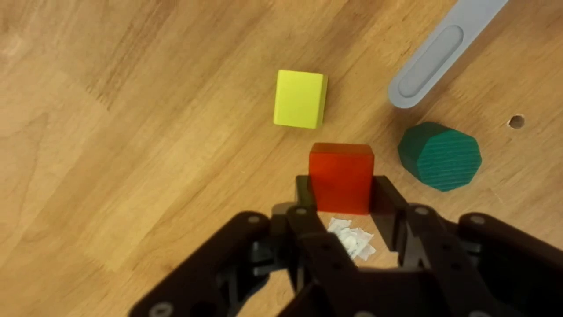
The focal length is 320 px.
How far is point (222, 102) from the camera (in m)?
0.232
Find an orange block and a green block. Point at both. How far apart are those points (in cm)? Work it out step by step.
Orange block: pixel (341, 162), depth: about 16.8 cm
Green block: pixel (438, 150), depth: about 19.4 cm
Offset in the image plane: about 6.4 cm
Depth offset = 19.4 - 16.8 = 2.6 cm
Total distance = sqrt(offset in the image plane^2 + depth offset^2) = sqrt(6.4^2 + 2.6^2) = 6.9 cm
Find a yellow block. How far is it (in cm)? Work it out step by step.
Pixel: (301, 86)
Opposite edges: (297, 127), (303, 71)
Span in the image = sqrt((303 - 297)^2 + (127 - 71)^2) = 56 px
Real span: about 3.4 cm
Depth = focal length * real span / span in the image = 320 * 3.4 / 56 = 19.4 cm
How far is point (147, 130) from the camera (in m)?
0.239
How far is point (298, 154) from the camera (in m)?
0.238
